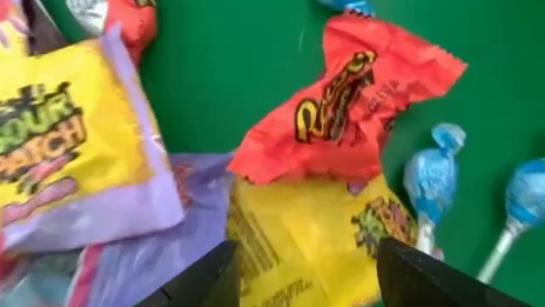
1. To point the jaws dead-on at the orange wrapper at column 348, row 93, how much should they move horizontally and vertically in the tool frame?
0.017 m right and 0.043 m up
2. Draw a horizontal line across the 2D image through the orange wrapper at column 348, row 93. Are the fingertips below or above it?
below
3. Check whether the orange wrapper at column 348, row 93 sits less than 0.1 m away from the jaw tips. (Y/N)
Y
